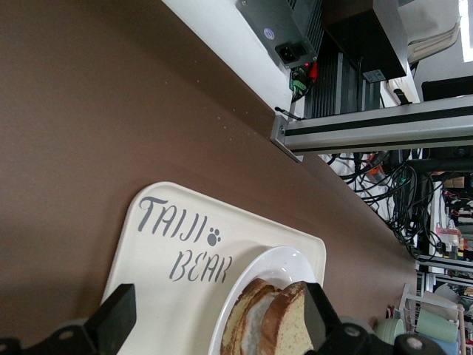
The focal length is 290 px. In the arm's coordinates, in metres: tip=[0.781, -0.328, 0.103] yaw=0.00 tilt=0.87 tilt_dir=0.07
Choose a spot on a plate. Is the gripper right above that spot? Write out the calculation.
Plate: at (281, 265)
Spot straight below the gripper: (126, 255)
Offset right in the image ≈ 0.215 m
Offset up in the image ≈ -0.063 m
Image right, in the arm's axes = (cos(yaw), sin(yaw)) = (cos(0.00), sin(0.00)) = (1.000, 0.000)
Image up, in the arm's axes = (-sin(yaw), cos(yaw)) = (0.000, 1.000)
Move = offset right × image right + offset up × image up = 0.215 × (1.000, 0.000) + (-0.063) × (0.000, 1.000) = (0.215, -0.063) m
Target = tip + move = (0.781, -0.328) + (0.215, -0.063) = (0.996, -0.391) m
Distance to move = √(0.215² + (-0.063)²) = 0.224 m
Lined up (within 0.02 m)? 0.224 ≥ 0.02, so no
